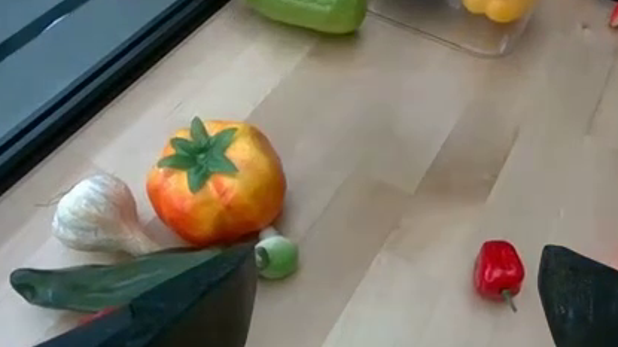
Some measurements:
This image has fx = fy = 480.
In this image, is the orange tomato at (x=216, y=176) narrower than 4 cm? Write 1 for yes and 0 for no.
0
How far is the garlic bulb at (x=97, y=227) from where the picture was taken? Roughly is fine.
28 cm, roughly.
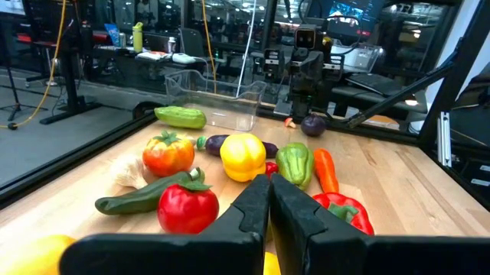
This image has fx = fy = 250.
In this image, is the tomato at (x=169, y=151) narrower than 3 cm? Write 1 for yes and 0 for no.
0
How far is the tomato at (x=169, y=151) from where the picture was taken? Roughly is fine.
39 cm, roughly.
